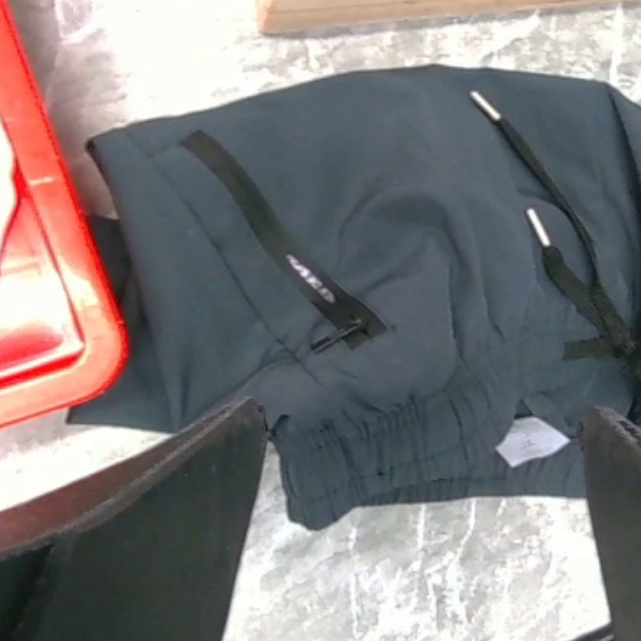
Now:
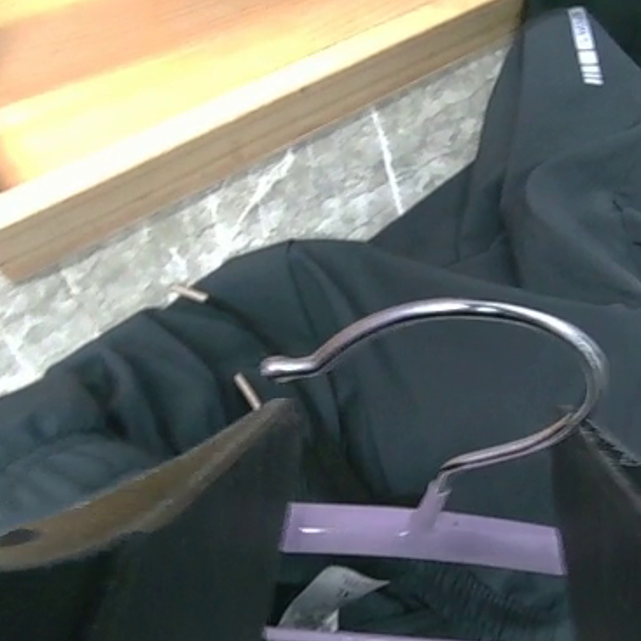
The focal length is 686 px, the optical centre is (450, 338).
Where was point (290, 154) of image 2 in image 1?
[536, 17]
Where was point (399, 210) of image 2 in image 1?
hidden
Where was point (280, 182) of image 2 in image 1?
[519, 40]
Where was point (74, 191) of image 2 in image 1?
out of view
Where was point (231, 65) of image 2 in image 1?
out of view
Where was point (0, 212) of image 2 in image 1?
out of view
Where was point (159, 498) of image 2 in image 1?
on the gripper
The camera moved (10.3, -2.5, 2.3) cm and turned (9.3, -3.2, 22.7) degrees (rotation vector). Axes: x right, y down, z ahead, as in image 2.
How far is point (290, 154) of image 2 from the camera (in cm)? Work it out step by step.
Match in image 1: (536, 17)
Lens distortion: small
Corrected for the turn = (536, 17) rotated by (-9.3, 3.2, -22.7) degrees = (465, 126)
Shift in x = 465 - 290 = 175 px
Pixels from centre = 465 - 450 = 15 px
Depth = (focal length * move right - pixels from centre * move ahead) / shift = (686 * 10.3 - 15 * 2.3) / 175 = (7065.8 - 34.5) / 175 = 7031.3 / 175 = 40.2 cm
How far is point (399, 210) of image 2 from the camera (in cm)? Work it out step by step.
Match in image 1: hidden, so can't triangulate
Depth by eye: about 40.7 cm
